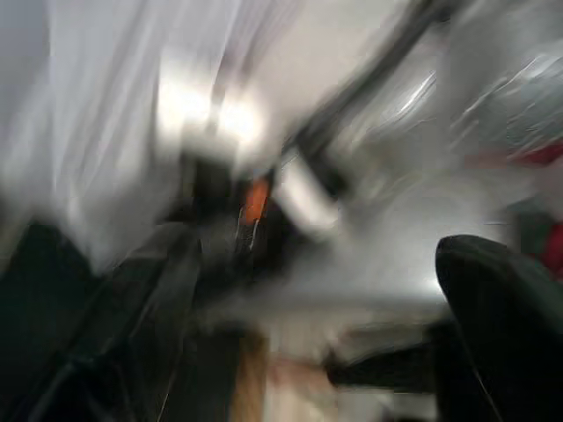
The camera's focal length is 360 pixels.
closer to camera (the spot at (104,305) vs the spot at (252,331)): The spot at (104,305)
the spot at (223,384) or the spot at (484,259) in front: The spot at (484,259)
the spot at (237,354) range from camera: 848 mm
